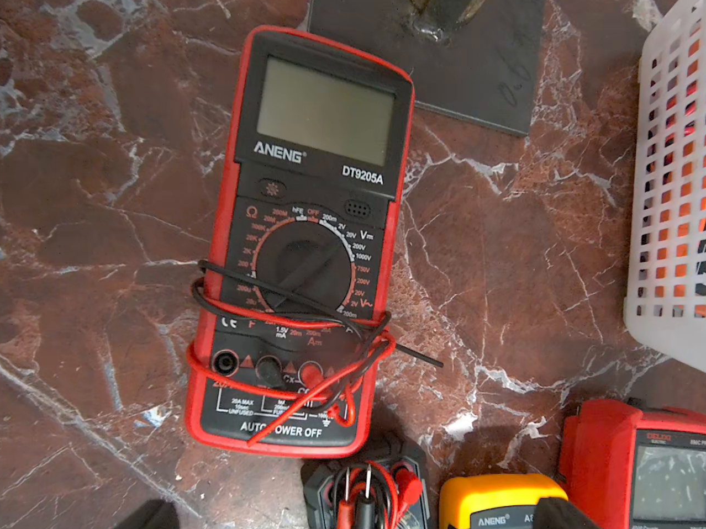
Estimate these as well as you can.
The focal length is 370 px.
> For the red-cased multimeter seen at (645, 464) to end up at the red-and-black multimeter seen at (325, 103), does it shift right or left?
left
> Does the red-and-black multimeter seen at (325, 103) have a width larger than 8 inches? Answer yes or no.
no
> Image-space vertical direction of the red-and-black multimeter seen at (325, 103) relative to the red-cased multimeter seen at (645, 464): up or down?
up
